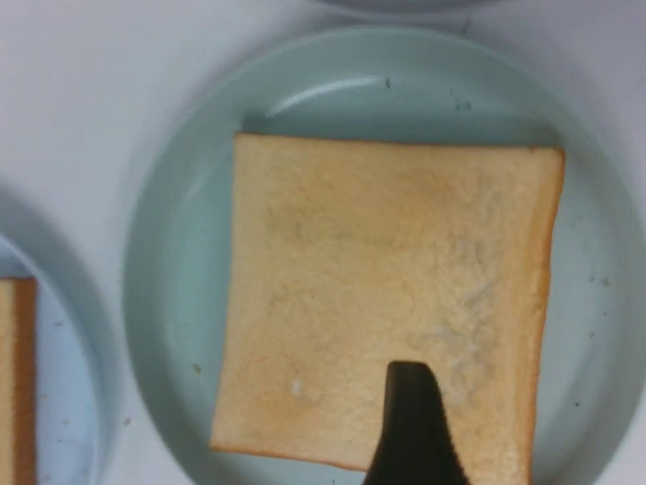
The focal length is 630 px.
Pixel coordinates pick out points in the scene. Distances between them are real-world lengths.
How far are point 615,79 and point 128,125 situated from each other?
0.599 feet

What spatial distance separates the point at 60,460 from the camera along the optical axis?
264 mm

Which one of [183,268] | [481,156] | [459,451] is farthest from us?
[183,268]

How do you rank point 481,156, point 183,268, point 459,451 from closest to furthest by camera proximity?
1. point 459,451
2. point 481,156
3. point 183,268

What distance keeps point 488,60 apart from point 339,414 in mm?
130

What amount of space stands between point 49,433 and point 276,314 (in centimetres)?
12.2

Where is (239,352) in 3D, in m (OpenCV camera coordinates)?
(-0.030, 0.040, 0.227)

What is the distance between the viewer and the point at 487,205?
20.7cm

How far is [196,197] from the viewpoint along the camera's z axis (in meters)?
0.24

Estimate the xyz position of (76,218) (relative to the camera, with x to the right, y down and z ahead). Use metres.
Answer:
(-0.104, -0.010, 0.264)

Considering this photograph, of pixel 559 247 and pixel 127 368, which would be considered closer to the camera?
pixel 559 247

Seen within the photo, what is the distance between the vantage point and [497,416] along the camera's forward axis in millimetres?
209

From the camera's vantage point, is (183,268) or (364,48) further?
(183,268)

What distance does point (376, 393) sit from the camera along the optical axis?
21.7cm

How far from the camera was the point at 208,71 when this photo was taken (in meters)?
0.25

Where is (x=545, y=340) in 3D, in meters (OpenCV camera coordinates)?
(0.078, 0.034, 0.223)

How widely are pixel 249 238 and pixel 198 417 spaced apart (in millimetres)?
77

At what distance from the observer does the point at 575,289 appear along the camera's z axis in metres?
0.22

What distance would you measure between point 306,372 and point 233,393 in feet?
0.10

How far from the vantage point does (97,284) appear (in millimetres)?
263

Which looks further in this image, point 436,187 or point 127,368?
point 127,368

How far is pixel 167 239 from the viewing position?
0.24 metres

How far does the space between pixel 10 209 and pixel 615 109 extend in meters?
0.24
